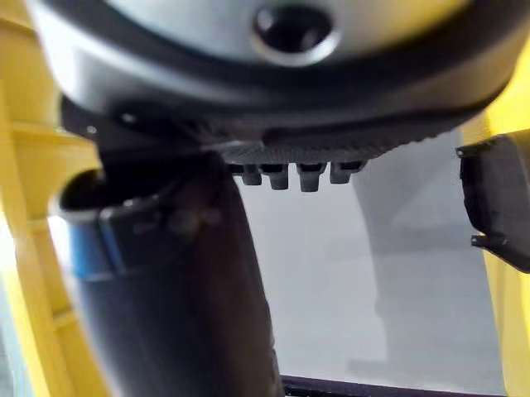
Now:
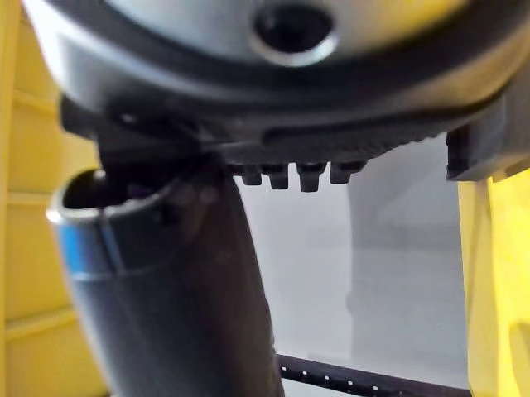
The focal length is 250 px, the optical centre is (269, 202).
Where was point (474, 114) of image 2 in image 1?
on the gripper
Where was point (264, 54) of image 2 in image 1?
moved
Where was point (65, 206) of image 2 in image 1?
on the gripper
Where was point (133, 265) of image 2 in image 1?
on the gripper
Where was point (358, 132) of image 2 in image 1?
on the gripper
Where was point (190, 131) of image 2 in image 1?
on the gripper
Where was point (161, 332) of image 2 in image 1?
on the gripper
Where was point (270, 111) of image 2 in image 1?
on the gripper
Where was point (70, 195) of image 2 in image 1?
on the gripper
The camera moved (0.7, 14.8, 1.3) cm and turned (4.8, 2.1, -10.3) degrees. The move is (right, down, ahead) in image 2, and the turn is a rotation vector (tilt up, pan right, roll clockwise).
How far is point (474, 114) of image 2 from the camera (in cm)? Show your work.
In image 1: it moves with the camera, so can't triangulate
Depth ≈ 6.1 cm
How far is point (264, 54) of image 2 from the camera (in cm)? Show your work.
In image 1: it moved, so can't triangulate
Depth ≈ 4.8 cm
